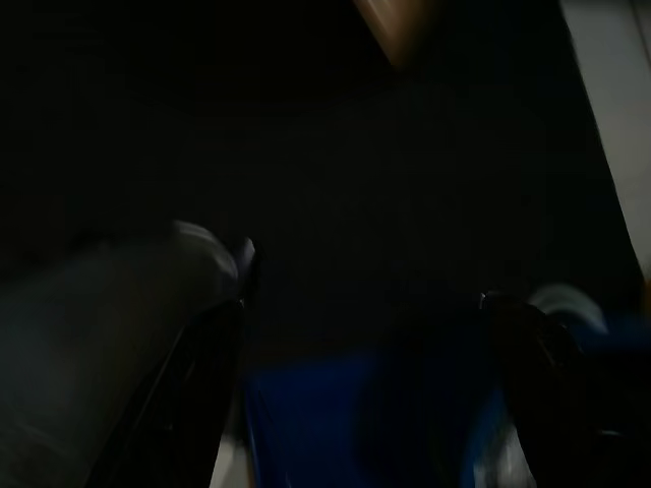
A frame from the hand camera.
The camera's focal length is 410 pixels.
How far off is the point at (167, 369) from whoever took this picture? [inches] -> 3.0 inches
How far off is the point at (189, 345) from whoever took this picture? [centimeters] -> 8.5 centimeters
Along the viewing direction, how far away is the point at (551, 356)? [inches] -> 3.1 inches
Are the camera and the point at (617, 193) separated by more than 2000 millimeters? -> no
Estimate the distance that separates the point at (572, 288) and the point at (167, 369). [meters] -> 0.735 meters
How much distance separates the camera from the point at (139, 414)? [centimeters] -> 6.8 centimeters
